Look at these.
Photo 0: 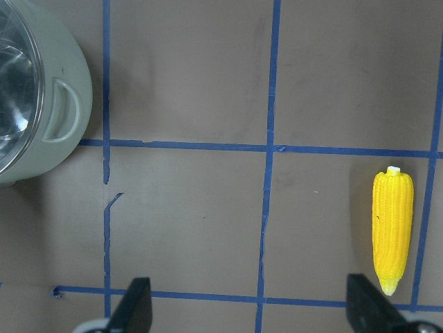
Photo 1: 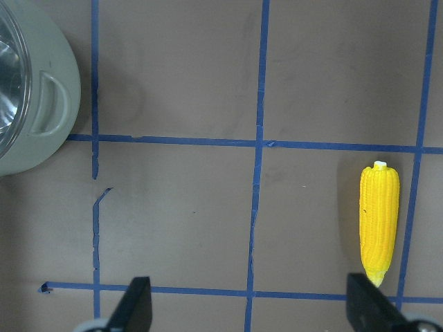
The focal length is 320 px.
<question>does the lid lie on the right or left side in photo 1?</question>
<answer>left</answer>
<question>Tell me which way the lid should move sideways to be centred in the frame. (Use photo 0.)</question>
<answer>right</answer>
